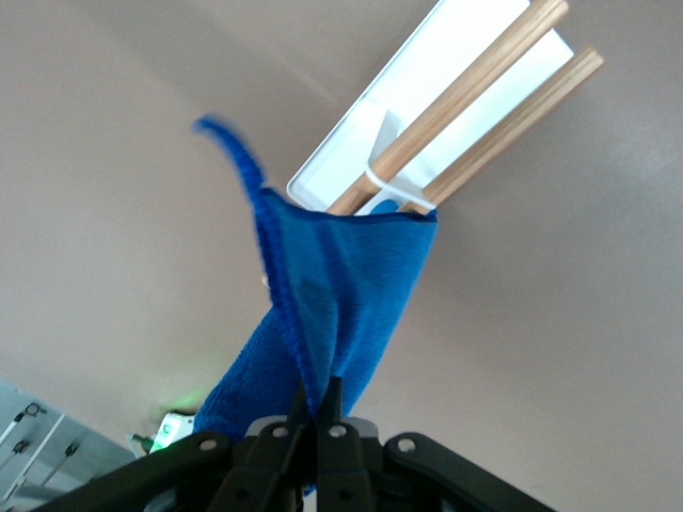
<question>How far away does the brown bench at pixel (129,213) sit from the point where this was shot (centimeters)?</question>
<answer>45.0 cm</answer>
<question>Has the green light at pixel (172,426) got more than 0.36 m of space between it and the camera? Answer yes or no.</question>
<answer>yes</answer>
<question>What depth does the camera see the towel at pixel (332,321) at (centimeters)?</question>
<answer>19.4 cm</answer>
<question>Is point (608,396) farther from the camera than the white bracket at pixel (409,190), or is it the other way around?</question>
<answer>point (608,396)</answer>
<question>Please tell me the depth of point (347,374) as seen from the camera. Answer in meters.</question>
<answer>0.211 m</answer>
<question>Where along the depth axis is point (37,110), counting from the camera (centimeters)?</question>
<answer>39.9 cm</answer>
